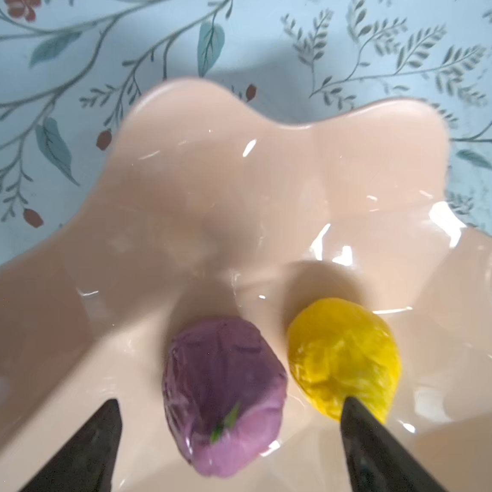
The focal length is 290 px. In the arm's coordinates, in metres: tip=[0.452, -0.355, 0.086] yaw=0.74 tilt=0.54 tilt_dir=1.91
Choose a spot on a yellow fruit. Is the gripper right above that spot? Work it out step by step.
Yellow fruit: at (344, 357)
Going straight down, the gripper lands at: (219, 399)
Offset right in the image ≈ 0.057 m
Offset up in the image ≈ 0.008 m
Image right, in the arm's axes = (cos(yaw), sin(yaw)) = (cos(0.74), sin(0.74)) = (0.738, 0.674)
Image up, in the arm's axes = (-sin(yaw), cos(yaw)) = (-0.674, 0.738)
Move = offset right × image right + offset up × image up = 0.057 × (0.738, 0.674) + 0.008 × (-0.674, 0.738) = (0.037, 0.044) m
New position = tip + move = (0.452, -0.355) + (0.037, 0.044) = (0.489, -0.311) m
Distance to move = √(0.037² + 0.044²) = 0.057 m
Lined up (within 0.02 m)? 0.057 ≥ 0.02, so no
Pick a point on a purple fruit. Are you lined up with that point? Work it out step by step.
Purple fruit: at (225, 377)
Going straight down, the gripper lands at: (219, 399)
Offset right in the image ≈ 0.003 m
Offset up in the image ≈ 0.006 m
Image right, in the arm's axes = (cos(yaw), sin(yaw)) = (cos(0.74), sin(0.74)) = (0.738, 0.674)
Image up, in the arm's axes = (-sin(yaw), cos(yaw)) = (-0.674, 0.738)
Move = offset right × image right + offset up × image up = 0.003 × (0.738, 0.674) + 0.006 × (-0.674, 0.738) = (-0.002, 0.006) m
New position = tip + move = (0.452, -0.355) + (-0.002, 0.006) = (0.450, -0.349) m
Distance to move = √((-0.002)² + 0.006²) = 0.006 m
Lined up (within 0.02 m)? 0.006 < 0.02, so yes
